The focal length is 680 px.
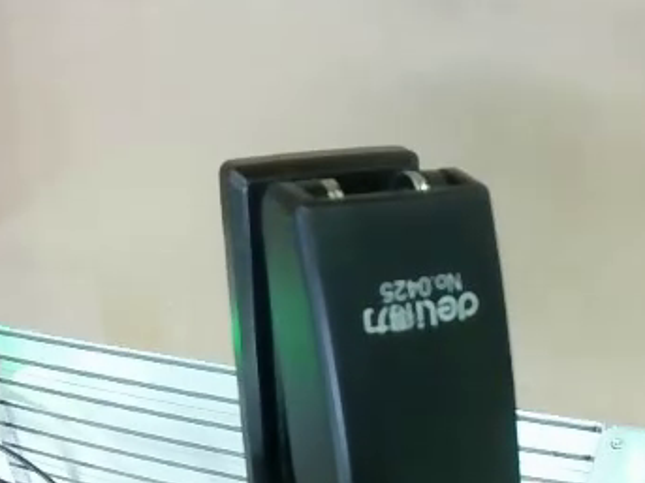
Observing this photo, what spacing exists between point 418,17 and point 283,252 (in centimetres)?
20.7

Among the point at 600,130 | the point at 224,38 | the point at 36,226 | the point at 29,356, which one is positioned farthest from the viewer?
the point at 29,356

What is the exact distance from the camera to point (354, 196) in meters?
0.092

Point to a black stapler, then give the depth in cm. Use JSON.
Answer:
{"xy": [388, 440], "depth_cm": 8.9}

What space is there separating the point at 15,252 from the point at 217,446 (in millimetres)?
286

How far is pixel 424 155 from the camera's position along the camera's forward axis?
294mm

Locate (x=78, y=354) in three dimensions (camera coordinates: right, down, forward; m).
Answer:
(-0.223, 0.098, 0.582)

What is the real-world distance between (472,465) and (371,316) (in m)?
0.028

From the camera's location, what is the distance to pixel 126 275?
1.182 feet

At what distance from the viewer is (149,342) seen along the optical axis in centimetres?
37.5

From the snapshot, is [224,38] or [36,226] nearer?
[224,38]

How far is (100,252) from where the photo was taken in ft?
1.179

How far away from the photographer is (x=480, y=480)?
0.093 metres

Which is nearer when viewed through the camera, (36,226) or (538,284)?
(538,284)

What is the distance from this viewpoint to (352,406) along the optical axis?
88 mm

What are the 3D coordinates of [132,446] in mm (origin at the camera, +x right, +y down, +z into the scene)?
(-184, 192, 608)

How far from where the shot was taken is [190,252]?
345 millimetres

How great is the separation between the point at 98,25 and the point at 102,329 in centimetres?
17.4
